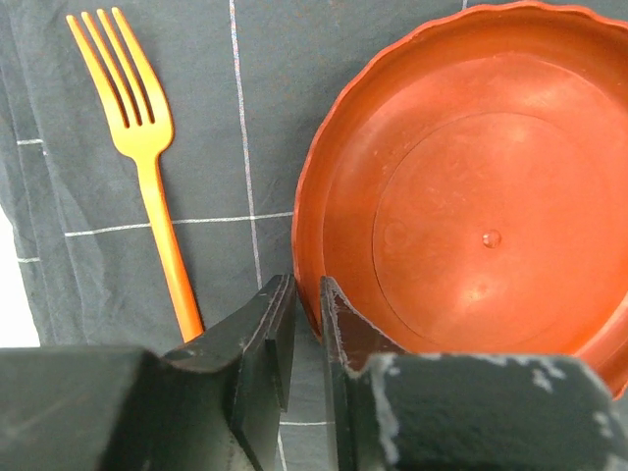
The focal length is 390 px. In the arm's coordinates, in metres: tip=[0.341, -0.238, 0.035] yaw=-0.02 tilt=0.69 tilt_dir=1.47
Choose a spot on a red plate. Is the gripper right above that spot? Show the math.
Red plate: at (472, 196)
Spot straight below the gripper: (306, 281)
Offset right in the image ≈ 0.065 m
Offset up in the image ≈ 0.032 m
Image right, in the arm's axes = (cos(yaw), sin(yaw)) = (cos(-0.02), sin(-0.02)) = (1.000, -0.020)
Image up, in the arm's axes = (-sin(yaw), cos(yaw)) = (0.020, 1.000)
Move = offset right · image right + offset up · image up = 0.065 · (1.000, -0.020) + 0.032 · (0.020, 1.000) = (0.066, 0.031) m
Goal = tip + move = (0.341, -0.238) + (0.066, 0.031) = (0.407, -0.207) m
Distance to move = √(0.066² + 0.031²) = 0.073 m
Lined up (within 0.02 m)? 0.073 ≥ 0.02, so no
